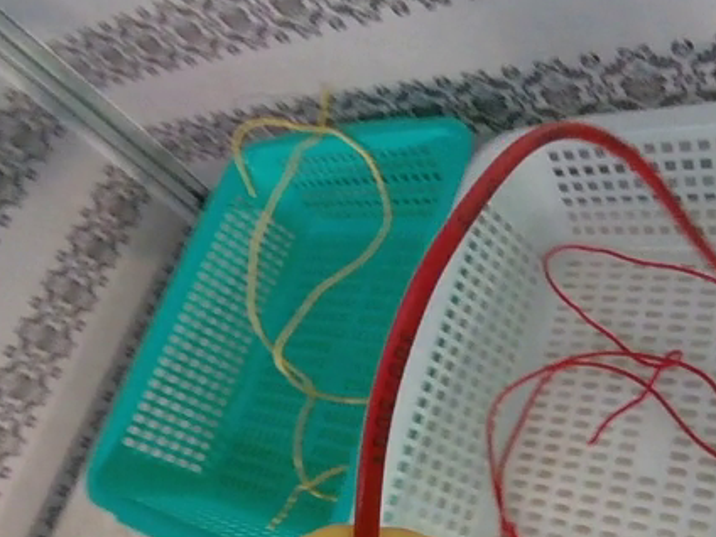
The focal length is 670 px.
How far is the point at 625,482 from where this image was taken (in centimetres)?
40.4

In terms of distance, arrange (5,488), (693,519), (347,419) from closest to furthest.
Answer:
1. (693,519)
2. (347,419)
3. (5,488)

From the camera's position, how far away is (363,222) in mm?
635

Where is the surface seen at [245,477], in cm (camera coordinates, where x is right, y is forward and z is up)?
(-9.8, 56.8, -18.2)

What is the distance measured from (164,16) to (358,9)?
0.627 feet

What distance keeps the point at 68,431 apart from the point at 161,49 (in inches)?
17.51

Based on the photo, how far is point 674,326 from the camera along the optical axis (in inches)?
17.23

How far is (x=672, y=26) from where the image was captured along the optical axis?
16.84 inches

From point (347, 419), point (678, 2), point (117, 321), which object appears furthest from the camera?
point (117, 321)

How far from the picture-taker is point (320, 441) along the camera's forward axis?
545 millimetres

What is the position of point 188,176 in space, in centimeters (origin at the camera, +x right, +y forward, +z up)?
(-21.6, 85.2, 11.6)

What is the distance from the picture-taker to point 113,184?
80.4 cm

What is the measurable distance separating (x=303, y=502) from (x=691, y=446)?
0.284 metres

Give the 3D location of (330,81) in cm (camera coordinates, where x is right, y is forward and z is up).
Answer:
(-2.5, 59.8, 16.4)

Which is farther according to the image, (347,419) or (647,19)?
(347,419)

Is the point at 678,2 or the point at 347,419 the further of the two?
the point at 347,419

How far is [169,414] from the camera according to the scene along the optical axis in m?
0.574

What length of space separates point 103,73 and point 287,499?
0.480 meters

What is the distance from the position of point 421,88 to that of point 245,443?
0.343 metres

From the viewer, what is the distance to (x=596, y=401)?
43.9cm

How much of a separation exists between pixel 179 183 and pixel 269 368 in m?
0.337

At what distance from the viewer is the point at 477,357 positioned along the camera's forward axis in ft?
1.480

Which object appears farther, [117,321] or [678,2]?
[117,321]
